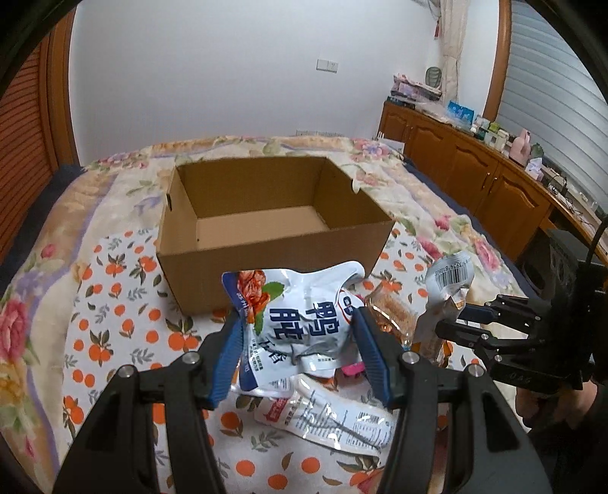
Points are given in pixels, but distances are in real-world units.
- How distant is the spot at pixel (x=200, y=197) from the spot at pixel (x=480, y=271)?
- 0.706 meters
- Of the spot at pixel (x=480, y=123) and the spot at pixel (x=342, y=219), which one is farther from the camera?
- the spot at pixel (x=480, y=123)
- farther from camera: the spot at pixel (x=499, y=219) than the spot at pixel (x=480, y=271)?
- yep
- How far are the spot at pixel (x=257, y=325) and the spot at pixel (x=360, y=432) from each other?
- 0.202 meters
